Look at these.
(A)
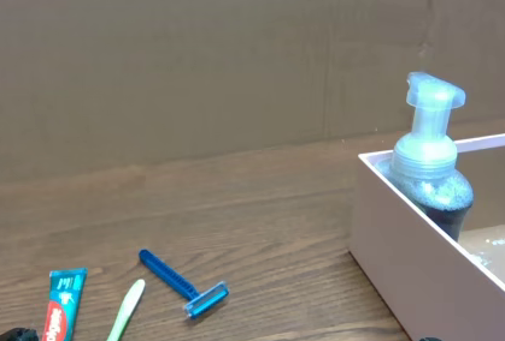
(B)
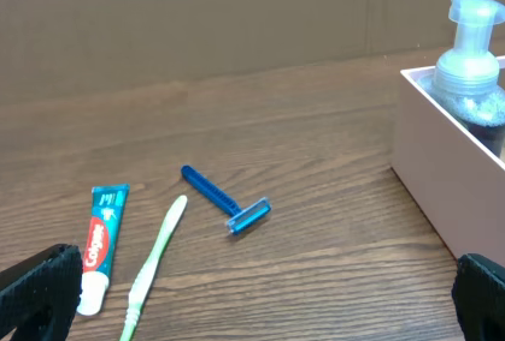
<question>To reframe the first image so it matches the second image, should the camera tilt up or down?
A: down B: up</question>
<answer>A</answer>
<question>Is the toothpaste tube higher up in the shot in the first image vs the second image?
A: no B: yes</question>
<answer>A</answer>
